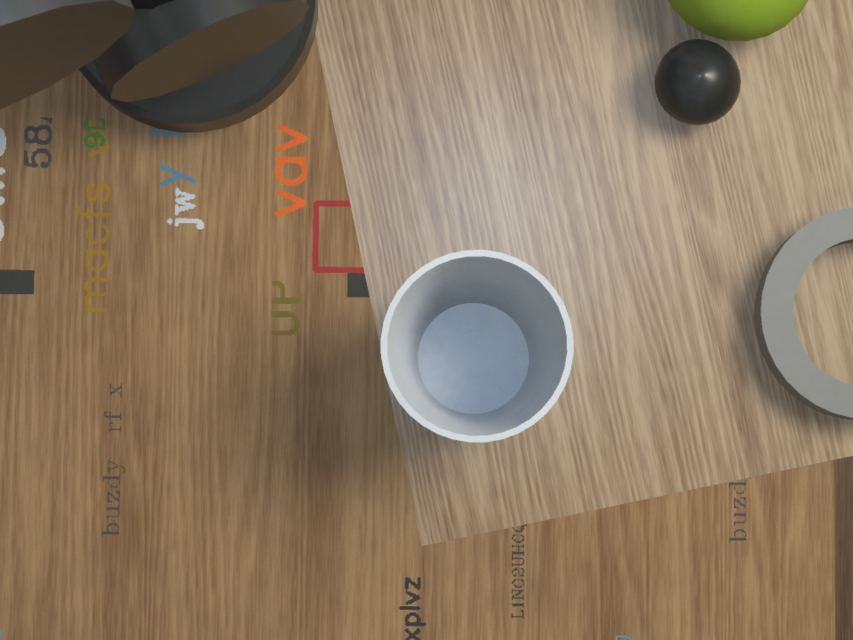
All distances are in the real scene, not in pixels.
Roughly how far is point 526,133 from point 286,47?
0.438 ft

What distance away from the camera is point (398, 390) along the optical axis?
3.367 ft

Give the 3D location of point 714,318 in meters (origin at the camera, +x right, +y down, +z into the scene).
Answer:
(0.149, -0.001, 1.136)

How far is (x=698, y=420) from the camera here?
3.716 feet

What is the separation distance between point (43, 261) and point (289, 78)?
160 millimetres

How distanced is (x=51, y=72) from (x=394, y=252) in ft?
1.328

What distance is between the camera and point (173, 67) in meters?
1.009

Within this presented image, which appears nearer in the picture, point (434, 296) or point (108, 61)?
point (108, 61)

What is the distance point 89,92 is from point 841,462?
3.473 ft

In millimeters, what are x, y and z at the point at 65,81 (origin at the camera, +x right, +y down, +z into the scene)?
(-189, -125, 1147)

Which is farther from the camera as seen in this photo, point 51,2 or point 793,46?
point 793,46

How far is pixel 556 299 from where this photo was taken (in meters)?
1.029

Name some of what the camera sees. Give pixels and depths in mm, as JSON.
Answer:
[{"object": "cup", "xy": [477, 346], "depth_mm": 1132}]

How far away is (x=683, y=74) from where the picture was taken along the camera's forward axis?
1.104m

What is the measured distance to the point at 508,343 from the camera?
113.2 centimetres

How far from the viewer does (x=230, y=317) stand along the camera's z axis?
113.8cm

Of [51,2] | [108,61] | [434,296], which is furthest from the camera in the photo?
[434,296]

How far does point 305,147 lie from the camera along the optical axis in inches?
45.05
